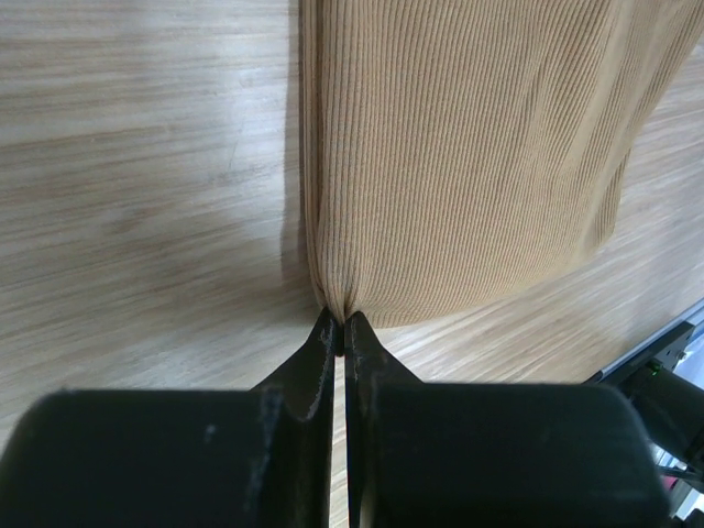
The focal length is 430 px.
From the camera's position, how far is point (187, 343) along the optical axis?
125 millimetres

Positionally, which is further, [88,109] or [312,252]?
[312,252]

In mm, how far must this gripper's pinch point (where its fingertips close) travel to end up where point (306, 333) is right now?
14

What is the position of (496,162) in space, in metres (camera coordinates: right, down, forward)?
(0.055, -0.040, 0.166)

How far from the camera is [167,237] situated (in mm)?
108

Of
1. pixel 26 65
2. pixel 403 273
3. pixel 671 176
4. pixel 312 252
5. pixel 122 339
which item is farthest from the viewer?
pixel 671 176

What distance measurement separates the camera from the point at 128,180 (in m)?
0.10

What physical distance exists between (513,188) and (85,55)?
0.15 metres

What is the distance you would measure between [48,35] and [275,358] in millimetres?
105

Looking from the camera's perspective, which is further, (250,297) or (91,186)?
(250,297)

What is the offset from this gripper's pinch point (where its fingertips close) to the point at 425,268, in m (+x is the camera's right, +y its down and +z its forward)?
(0.031, -0.017, 0.016)

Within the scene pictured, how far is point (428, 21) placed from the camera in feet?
0.41

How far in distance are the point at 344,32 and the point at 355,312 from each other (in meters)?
0.08

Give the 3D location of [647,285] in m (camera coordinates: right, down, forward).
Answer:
(0.227, 0.015, 0.330)

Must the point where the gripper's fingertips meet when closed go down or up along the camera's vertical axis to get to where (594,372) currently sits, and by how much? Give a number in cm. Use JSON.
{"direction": "down", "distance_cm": 6.8}

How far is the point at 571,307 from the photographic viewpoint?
0.27m

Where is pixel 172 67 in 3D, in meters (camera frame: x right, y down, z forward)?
(-0.039, -0.043, 0.093)

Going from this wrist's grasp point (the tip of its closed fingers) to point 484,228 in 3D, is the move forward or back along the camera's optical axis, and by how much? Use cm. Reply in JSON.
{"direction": "forward", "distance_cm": 2.8}

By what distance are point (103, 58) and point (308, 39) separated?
4.6 centimetres

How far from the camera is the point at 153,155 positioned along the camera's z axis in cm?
9.9

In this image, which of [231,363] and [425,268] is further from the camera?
[425,268]

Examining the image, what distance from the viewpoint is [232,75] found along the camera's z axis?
3.96 inches

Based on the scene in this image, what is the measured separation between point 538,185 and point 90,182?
0.17 m

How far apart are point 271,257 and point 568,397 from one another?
0.10m

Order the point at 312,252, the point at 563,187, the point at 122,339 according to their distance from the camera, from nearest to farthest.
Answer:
the point at 122,339
the point at 312,252
the point at 563,187

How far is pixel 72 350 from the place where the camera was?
10.7cm

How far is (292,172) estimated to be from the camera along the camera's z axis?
0.12 metres
